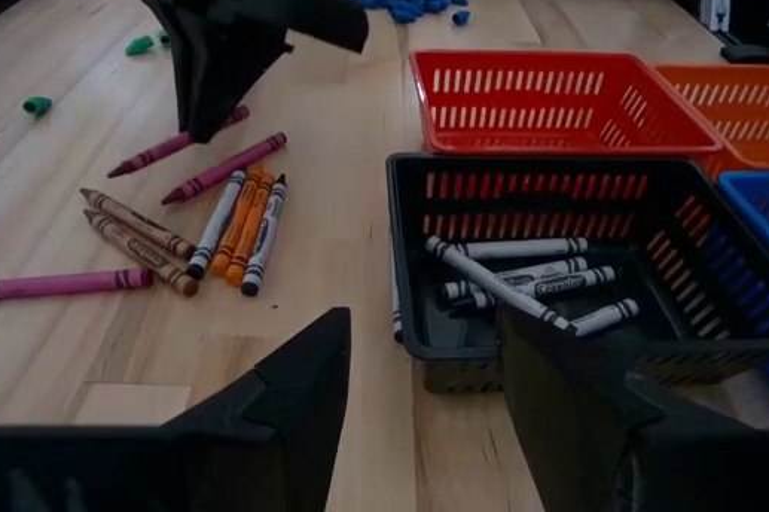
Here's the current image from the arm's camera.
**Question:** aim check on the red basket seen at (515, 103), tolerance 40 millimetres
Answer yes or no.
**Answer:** no

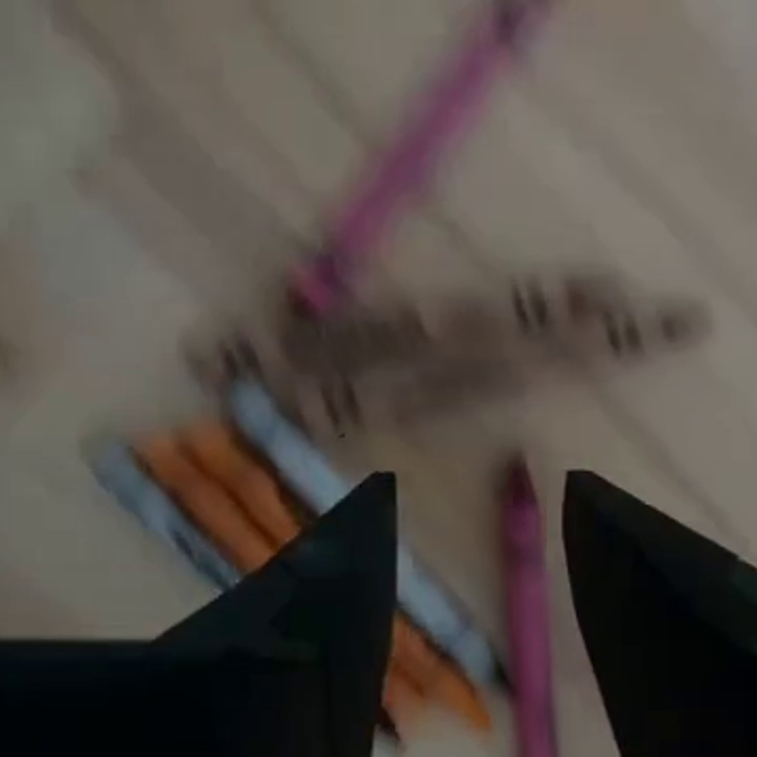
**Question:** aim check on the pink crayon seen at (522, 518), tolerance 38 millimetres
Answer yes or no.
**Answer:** yes

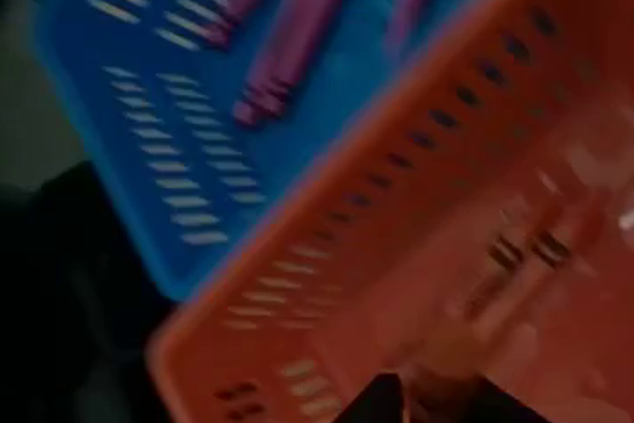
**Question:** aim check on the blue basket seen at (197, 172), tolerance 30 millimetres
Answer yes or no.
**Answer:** no

